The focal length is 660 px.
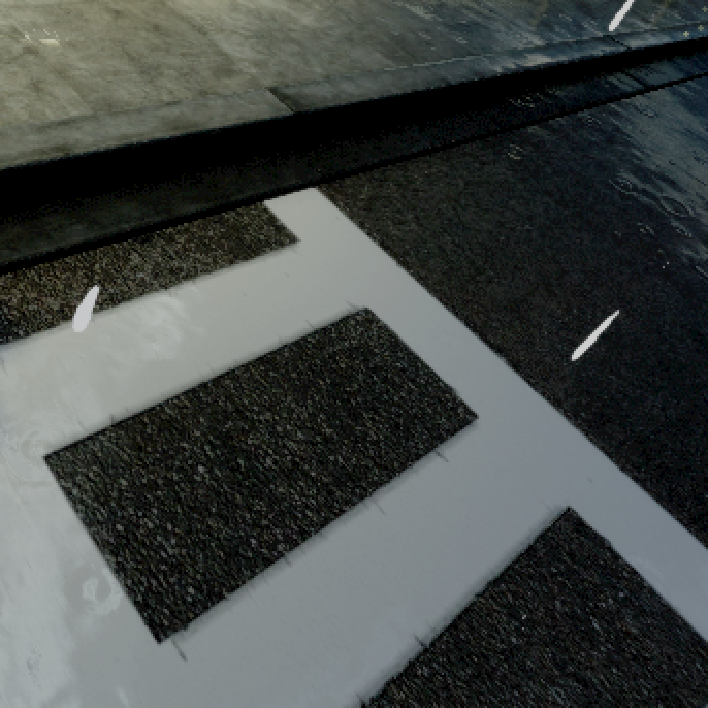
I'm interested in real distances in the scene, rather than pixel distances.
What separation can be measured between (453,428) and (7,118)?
2.80 meters

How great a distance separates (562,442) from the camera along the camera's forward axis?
350cm

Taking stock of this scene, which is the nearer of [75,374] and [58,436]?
[58,436]

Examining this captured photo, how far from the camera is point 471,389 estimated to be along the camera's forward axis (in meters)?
3.53

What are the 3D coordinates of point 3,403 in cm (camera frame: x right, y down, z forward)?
(-142, 20, 252)

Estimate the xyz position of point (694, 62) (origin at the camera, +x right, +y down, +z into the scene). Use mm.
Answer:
(4235, -3695, 8740)

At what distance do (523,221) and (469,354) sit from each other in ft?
5.21

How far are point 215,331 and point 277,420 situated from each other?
0.56m

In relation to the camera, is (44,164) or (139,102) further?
(139,102)

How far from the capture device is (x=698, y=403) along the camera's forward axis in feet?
13.5

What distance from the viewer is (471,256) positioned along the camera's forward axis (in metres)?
4.33

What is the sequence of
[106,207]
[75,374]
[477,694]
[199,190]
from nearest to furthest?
[477,694], [75,374], [106,207], [199,190]

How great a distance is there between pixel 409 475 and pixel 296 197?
199cm

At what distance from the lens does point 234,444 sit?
2793 mm

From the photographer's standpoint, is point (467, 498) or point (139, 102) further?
point (139, 102)

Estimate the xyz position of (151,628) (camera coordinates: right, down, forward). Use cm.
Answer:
(-69, 93, 221)

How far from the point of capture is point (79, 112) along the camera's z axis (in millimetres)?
3498

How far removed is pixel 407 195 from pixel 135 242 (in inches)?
78.8

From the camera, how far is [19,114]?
10.9 ft

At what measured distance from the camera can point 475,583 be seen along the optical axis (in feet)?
9.15

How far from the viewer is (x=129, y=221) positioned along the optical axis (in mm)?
3351

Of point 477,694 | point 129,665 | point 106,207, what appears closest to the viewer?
point 129,665

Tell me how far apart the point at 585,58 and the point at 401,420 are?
17.4ft
